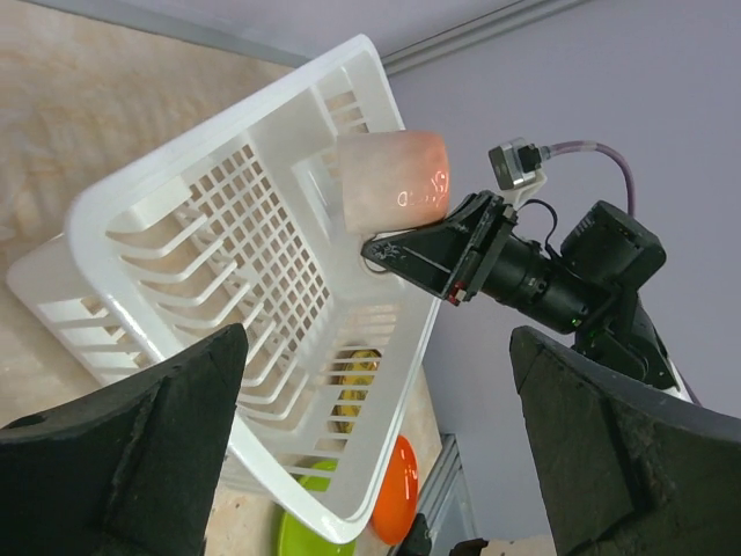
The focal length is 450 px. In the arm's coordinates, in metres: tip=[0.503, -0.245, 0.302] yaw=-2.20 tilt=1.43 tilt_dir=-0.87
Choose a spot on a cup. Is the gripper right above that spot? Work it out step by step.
Cup: pixel (395, 173)
Where the gripper would land: (12, 403)
Offset right in the image ≈ 0.135 m
Offset up in the image ≈ 0.182 m
Image right, in the arm's axes = (cos(yaw), sin(yaw)) = (cos(-2.20), sin(-2.20)) = (-0.589, -0.808)
Image up, in the arm's axes = (-sin(yaw), cos(yaw)) = (0.808, -0.589)
Move = offset right × image right + offset up × image up = 0.135 × (-0.589, -0.808) + 0.182 × (0.808, -0.589) = (0.068, -0.216) m
New position = tip + move = (0.503, -0.245) + (0.068, -0.216) = (0.571, -0.461) m
Length of the move = √(0.068² + (-0.216)²) = 0.226 m
Lined up (within 0.02 m)? 0.226 ≥ 0.02, so no
